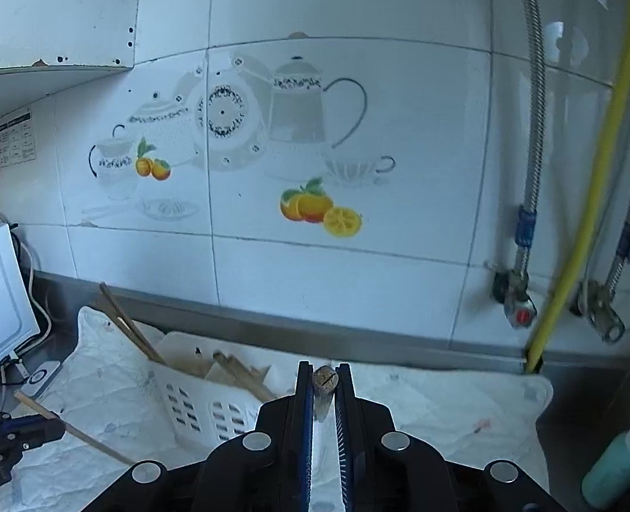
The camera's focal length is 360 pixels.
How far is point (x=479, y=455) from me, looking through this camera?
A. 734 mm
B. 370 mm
B

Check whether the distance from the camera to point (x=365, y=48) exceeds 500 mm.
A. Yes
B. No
B

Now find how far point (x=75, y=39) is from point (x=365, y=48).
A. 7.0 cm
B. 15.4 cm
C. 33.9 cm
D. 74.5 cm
C

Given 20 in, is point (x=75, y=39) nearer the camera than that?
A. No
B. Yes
B

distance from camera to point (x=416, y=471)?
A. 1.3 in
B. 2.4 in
B

